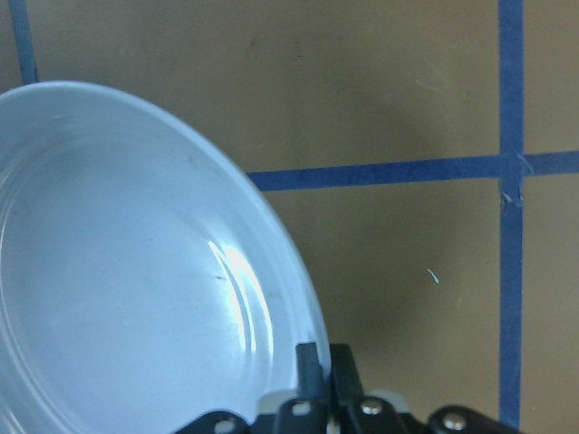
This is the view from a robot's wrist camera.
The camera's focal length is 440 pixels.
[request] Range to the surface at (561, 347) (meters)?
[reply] It's 0.207 m away.
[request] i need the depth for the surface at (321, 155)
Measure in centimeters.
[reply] I'd estimate 21.2 cm.
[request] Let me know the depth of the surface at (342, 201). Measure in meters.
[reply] Looks like 0.214 m.
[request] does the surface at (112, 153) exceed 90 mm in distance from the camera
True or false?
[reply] True.
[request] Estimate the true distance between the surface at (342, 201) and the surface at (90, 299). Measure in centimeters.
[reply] Straight line: 13.5 cm.
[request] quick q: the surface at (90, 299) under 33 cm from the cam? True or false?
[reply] True.
